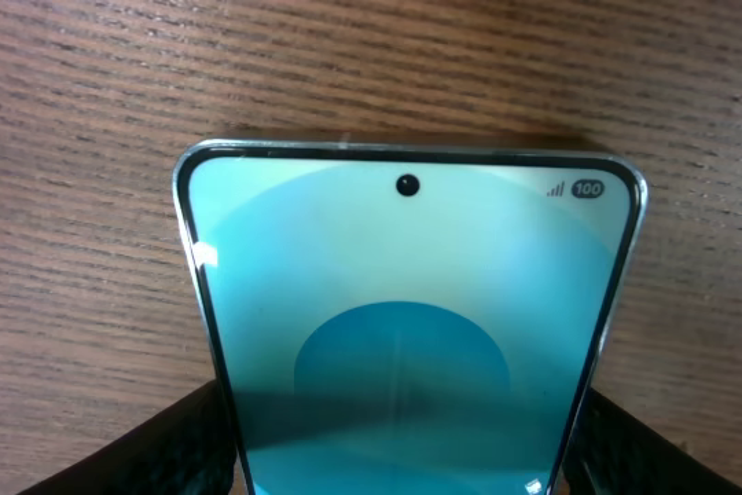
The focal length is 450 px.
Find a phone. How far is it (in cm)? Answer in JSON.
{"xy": [408, 263], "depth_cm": 7.0}
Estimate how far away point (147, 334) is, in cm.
9.0
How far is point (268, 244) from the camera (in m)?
0.069
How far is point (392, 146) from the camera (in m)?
0.064
